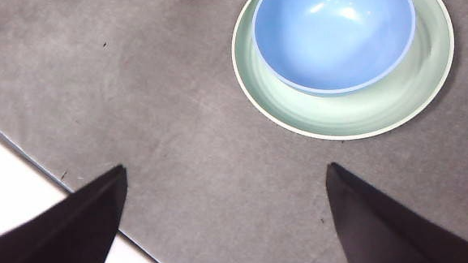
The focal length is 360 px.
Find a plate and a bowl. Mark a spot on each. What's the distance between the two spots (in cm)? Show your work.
Plate: at (366, 114), depth ≈ 33.4 cm
Bowl: at (333, 24), depth ≈ 38.1 cm
Offset across the image ≈ 9.1 cm
Depth offset = 38.1 - 33.4 = 4.7 cm
Straight-line distance = √(offset across the image² + depth offset²) = √(9.1² + 4.7²) = 10.2 cm
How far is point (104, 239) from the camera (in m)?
0.104
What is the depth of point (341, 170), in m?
0.114
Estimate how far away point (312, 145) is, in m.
0.340
